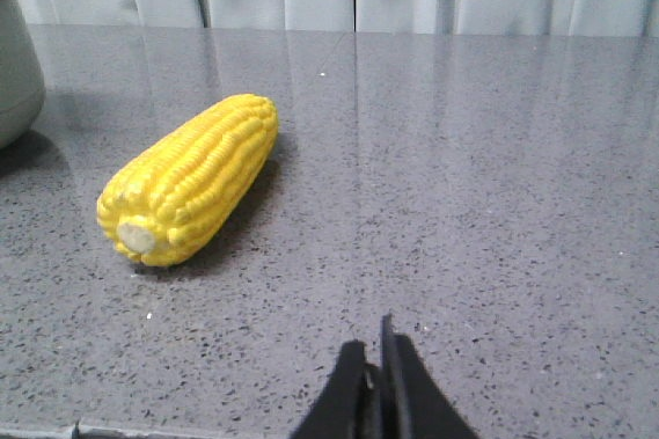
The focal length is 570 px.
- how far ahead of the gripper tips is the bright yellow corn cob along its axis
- approx. 152 mm
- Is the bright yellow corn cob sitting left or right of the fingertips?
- left
